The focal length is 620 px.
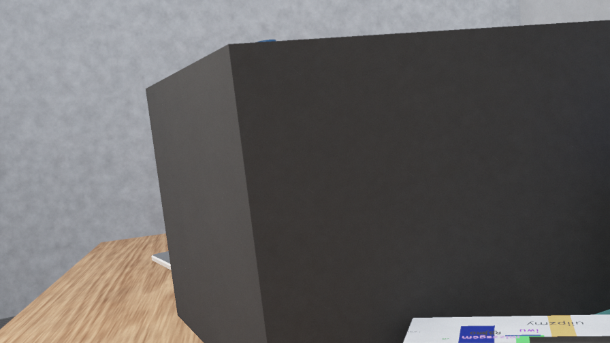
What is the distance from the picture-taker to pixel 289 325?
36.7 centimetres

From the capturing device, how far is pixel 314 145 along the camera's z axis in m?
0.371

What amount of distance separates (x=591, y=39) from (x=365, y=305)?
0.264 metres

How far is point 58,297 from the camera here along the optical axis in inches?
29.09

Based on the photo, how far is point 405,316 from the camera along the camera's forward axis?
401mm

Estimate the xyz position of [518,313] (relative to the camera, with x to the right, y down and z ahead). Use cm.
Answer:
(15.2, 10.1, 44.0)

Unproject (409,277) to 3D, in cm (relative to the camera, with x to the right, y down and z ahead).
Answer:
(6.8, 6.9, 40.1)

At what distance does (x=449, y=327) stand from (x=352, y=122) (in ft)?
0.453

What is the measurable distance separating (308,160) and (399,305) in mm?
114

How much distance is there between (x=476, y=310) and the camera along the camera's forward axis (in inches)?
16.73

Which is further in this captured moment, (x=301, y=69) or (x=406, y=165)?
(x=406, y=165)

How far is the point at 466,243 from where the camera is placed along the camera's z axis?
420mm

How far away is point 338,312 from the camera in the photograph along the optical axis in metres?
0.381

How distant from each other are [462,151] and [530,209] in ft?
0.239

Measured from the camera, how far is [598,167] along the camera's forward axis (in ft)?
1.540

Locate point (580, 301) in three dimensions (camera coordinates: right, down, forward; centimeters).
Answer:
(20.7, 9.8, 46.5)

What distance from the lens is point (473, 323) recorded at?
14.85 inches

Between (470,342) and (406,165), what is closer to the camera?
(470,342)

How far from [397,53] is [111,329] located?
1.250 ft

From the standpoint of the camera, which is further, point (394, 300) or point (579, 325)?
point (394, 300)

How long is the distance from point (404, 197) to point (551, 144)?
0.430 ft
